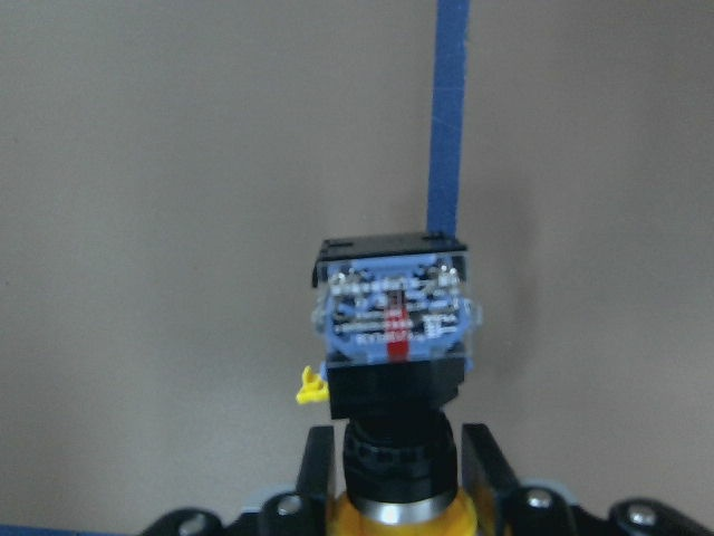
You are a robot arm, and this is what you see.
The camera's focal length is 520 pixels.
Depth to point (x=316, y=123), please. It's about 17 centimetres away.
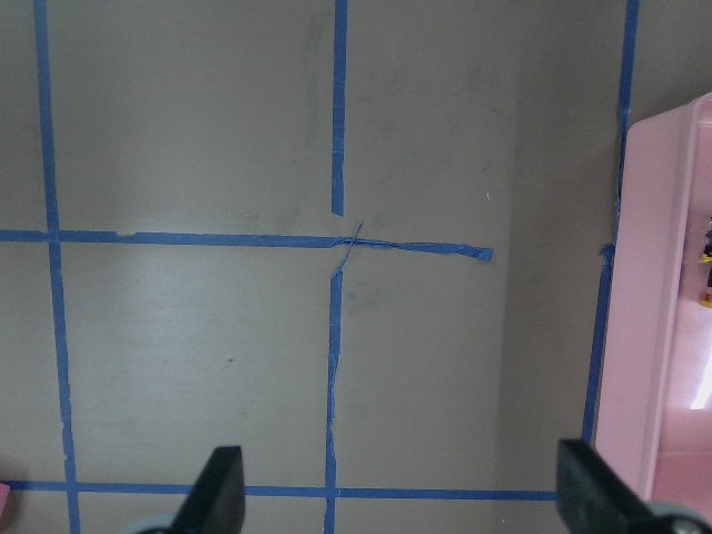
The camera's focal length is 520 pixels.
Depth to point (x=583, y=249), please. It's about 44 centimetres away.
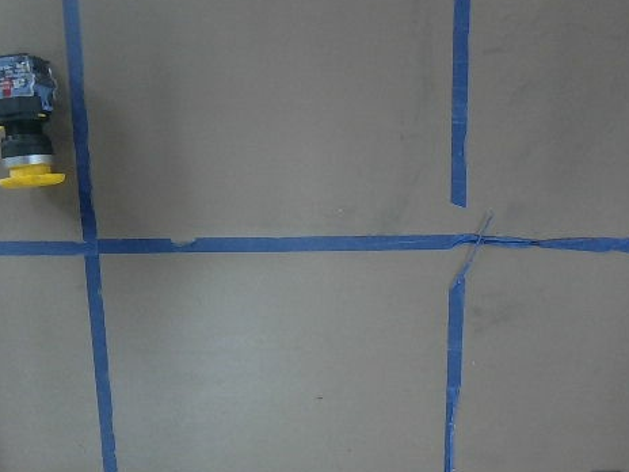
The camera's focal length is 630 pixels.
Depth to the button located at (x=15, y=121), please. It's about 39 centimetres away.
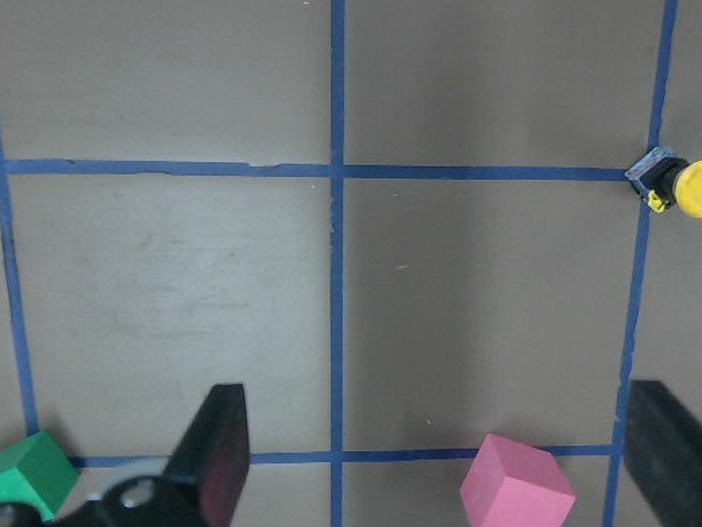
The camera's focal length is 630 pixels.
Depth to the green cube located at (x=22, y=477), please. It's about 48 centimetres away.
